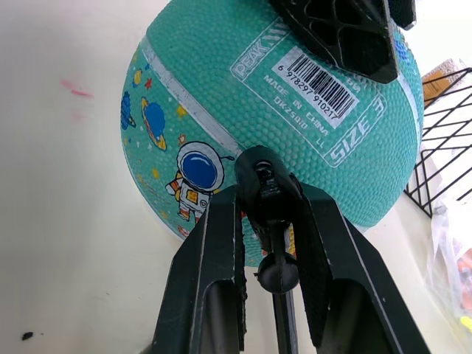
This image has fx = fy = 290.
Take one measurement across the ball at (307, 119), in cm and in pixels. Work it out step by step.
Physical size ~ 13.4 cm
Opposite edges: (121, 119), (422, 119)
Size in pixels = 422 - 121 = 301 px
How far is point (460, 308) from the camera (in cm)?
37.1
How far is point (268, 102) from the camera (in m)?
0.097
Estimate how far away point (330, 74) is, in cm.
9.8
